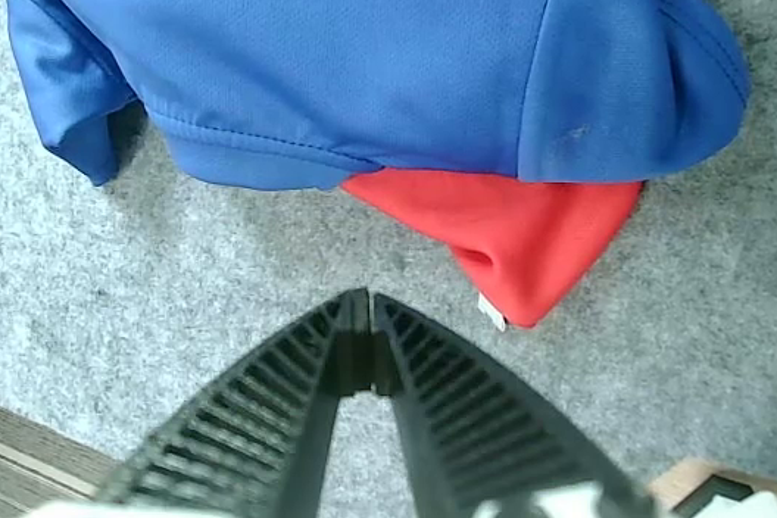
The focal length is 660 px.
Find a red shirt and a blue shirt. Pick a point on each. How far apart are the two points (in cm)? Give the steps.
Red shirt: at (540, 230), depth ~ 23.6 cm
Blue shirt: at (365, 5), depth ~ 19.8 cm
Gap across the image ~ 9.1 cm
Depth gap = 23.6 - 19.8 = 3.8 cm
Total distance = sqrt(gap across the image**2 + depth gap**2) = sqrt(9.1**2 + 3.8**2) = 9.9 cm
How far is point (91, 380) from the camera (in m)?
0.33
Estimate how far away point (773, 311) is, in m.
0.23
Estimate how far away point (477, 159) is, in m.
0.22
